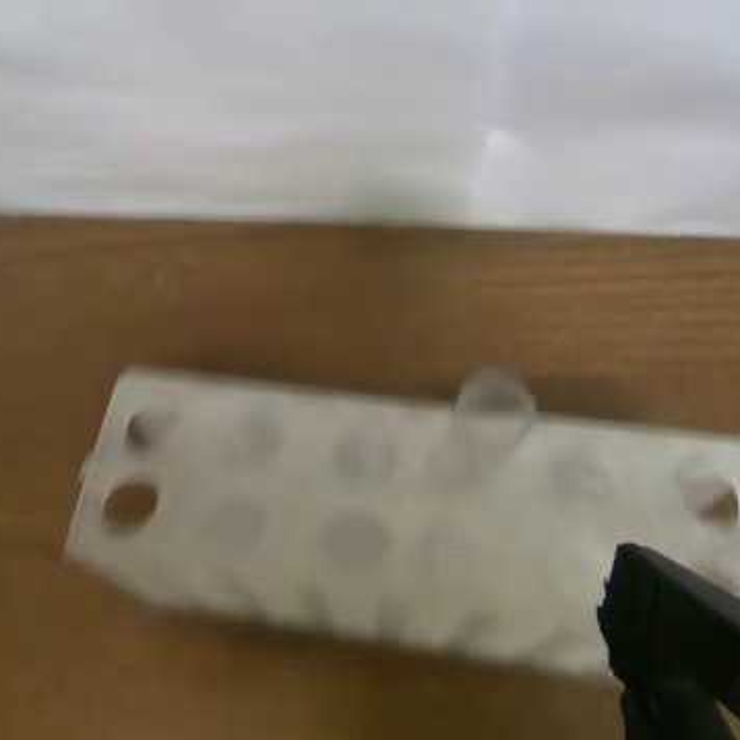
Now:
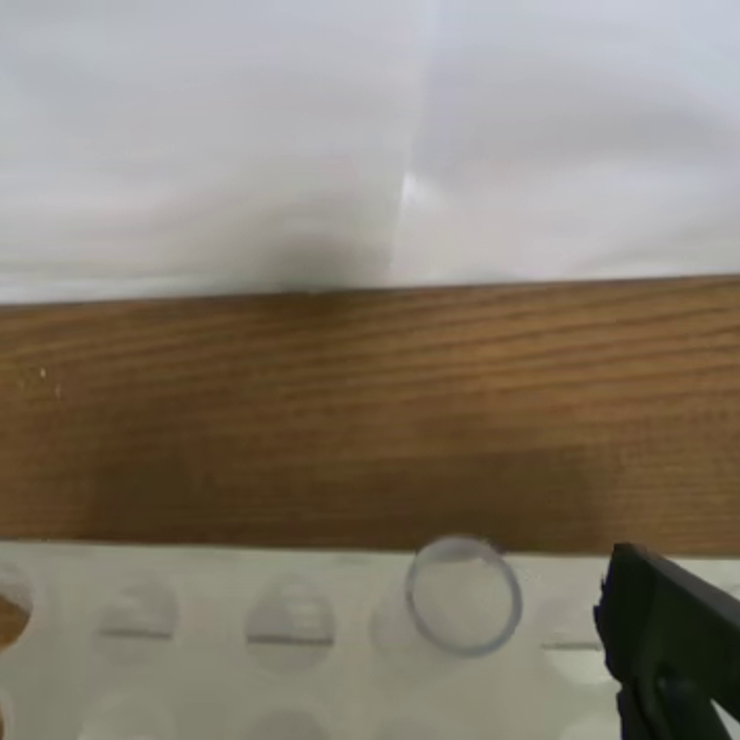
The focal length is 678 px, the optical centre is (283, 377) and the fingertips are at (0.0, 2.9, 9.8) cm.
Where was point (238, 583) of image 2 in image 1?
[329, 421]
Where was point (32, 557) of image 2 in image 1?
[178, 391]
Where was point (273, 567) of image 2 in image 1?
[357, 411]
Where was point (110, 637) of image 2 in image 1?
[231, 454]
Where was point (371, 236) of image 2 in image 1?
[451, 181]
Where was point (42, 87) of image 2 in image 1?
[185, 34]
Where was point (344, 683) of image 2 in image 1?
[402, 498]
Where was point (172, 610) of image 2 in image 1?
[277, 441]
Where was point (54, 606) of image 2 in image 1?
[192, 430]
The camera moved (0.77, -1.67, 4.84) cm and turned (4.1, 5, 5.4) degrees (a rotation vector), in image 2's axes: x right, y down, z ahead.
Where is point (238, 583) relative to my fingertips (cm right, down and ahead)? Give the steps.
Match in image 1: (329, 421)
Lens distortion: small
Without the rotation = (329, 421) rotated by (-4.1, -5, -5.4) degrees = (276, 468)
Parallax in y = 468 - 583 = -115 px
Pixels from centre = 468 - 377 = 91 px
Depth = (focal length · move down - pixels from centre · move ahead) / parallax = (678 · (-1.67) - 91 · 4.84) / (-115) = (-1132.26 - 440.44) / (-115) = -1572.7 / (-115) = 13.7 cm
Right of the camera = (x - centre x) · depth / focal length = (238 - 283) · 13.7 / 678 = -0.9 cm
Down from the camera = (y - centre y) · depth / focal length = (583 - 377) · 13.7 / 678 = 4.2 cm
From the fingertips = (right, down, depth) - fingertips = (-0.9, 4.2, 13.7) - (0.0, 2.9, 9.8) = (-0.9, 1.3, 3.9) cm
Would closing now pinch that exact spot? no
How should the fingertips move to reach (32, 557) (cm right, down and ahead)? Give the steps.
Match in image 1: (178, 391)
Lens distortion: small
Without the rotation = (178, 391) rotated by (-4.1, -5, -5.4) degrees = (120, 453)
Parallax in y = 453 - 557 = -104 px
Pixels from centre = 453 - 377 = 76 px
Depth = (focal length · move down - pixels from centre · move ahead) / parallax = (678 · (-1.67) - 76 · 4.84) / (-104) = (-1132.26 - 367.84) / (-104) = -1500.1 / (-104) = 14.4 cm
Right of the camera = (x - centre x) · depth / focal length = (32 - 283) · 14.4 / 678 = -5.3 cm
Down from the camera = (y - centre y) · depth / focal length = (557 - 377) · 14.4 / 678 = 3.8 cm
From the fingertips = (right, down, depth) - fingertips = (-5.3, 3.8, 14.4) - (0.0, 2.9, 9.8) = (-5.3, 0.9, 4.6) cm
Would closing now pinch that exact spot? no
